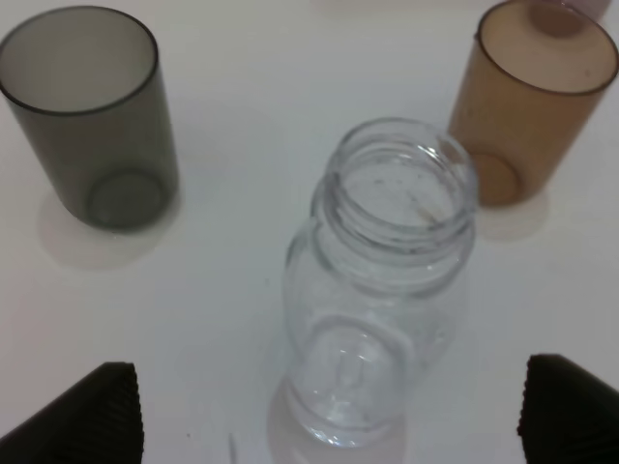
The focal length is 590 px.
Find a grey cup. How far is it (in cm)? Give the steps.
Pixel: (93, 116)
Endpoints: (24, 132), (167, 108)
Size in pixels = √((167 - 24)² + (132 - 108)²) = 145 px
Real size ≈ 6.0 cm
Distance = focal length · real size / size in pixels = 590 · 6.0 / 145 = 24.4 cm
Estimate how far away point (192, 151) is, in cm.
34.4
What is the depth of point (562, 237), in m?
0.323
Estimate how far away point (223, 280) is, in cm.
29.6
